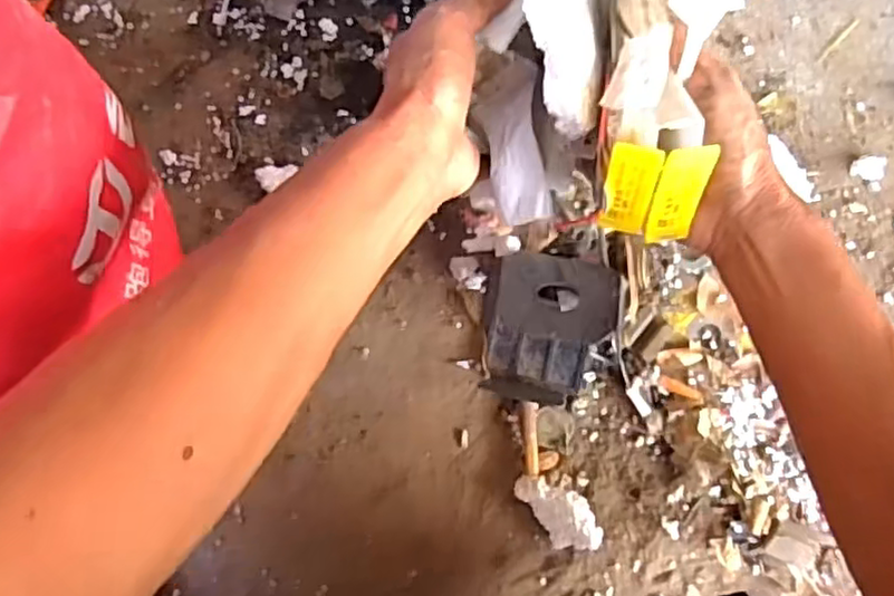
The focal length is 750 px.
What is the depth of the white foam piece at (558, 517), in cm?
48.4
